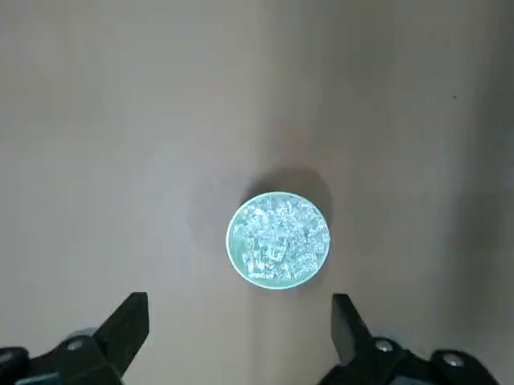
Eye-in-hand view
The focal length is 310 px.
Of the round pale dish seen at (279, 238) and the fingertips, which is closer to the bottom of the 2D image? The fingertips are nearer the bottom of the 2D image than the round pale dish seen at (279, 238).
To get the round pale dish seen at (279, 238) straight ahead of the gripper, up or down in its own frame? Go down.
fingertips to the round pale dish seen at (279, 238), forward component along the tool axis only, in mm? 262mm along the approach axis.
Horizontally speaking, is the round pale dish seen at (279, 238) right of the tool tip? Yep.
